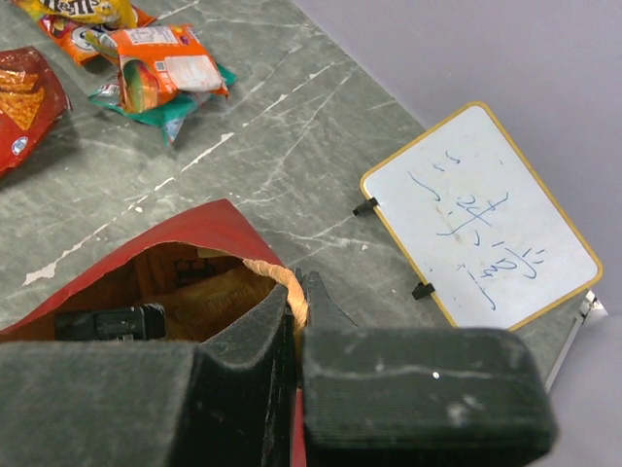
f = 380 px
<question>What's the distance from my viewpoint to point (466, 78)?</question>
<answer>0.576m</answer>
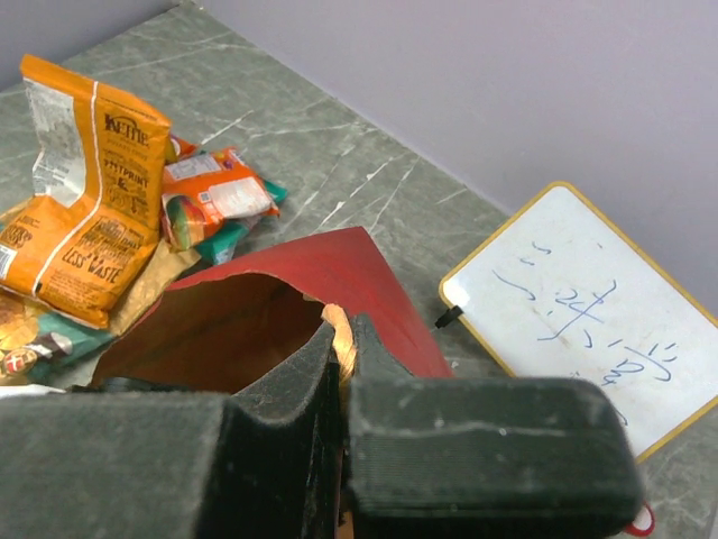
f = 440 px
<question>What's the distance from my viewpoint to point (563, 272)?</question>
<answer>0.527m</answer>
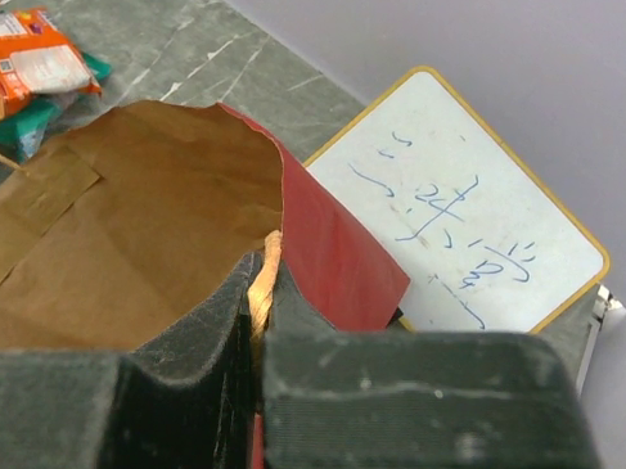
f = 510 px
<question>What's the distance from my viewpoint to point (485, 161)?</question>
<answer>0.553m</answer>
